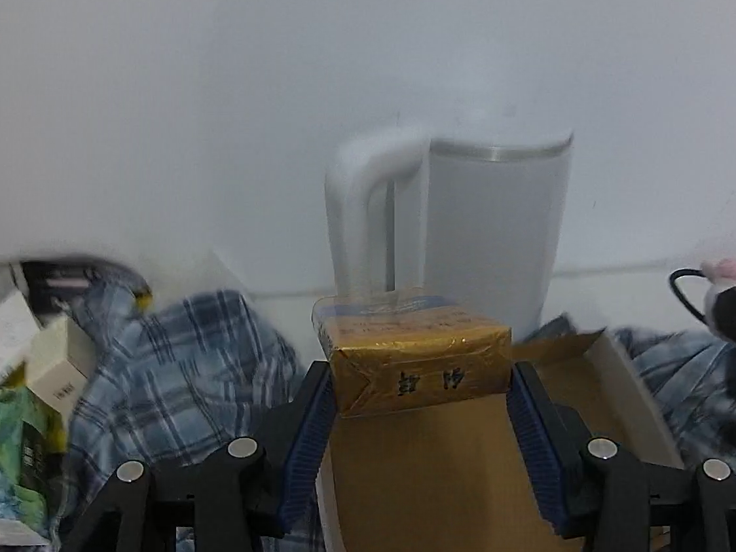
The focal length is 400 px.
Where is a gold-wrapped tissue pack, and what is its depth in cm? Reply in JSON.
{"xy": [416, 365], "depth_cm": 10.6}
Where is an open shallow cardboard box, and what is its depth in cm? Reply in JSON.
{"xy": [442, 532], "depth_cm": 22.6}
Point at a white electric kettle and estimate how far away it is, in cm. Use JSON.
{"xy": [456, 230], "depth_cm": 26.8}
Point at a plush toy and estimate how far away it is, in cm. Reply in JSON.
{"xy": [734, 276], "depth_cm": 12.5}
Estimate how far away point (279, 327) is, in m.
0.399
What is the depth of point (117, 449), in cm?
19.7
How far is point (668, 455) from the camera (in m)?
0.229
